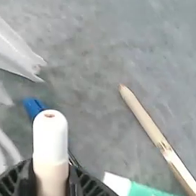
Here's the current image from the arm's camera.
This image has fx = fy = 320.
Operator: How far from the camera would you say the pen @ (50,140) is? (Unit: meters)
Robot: Close to 0.117 meters.
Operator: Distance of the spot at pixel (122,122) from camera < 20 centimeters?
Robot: Nope.
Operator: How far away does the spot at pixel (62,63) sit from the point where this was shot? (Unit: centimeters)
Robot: Its depth is about 34.0 centimeters.
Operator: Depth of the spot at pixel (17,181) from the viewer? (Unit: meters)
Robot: That's 0.114 meters.
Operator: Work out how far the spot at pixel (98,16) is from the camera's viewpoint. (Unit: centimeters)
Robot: Roughly 37.2 centimeters from the viewpoint.
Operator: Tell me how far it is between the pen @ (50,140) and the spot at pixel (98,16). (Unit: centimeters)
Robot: The distance is about 27.7 centimeters.
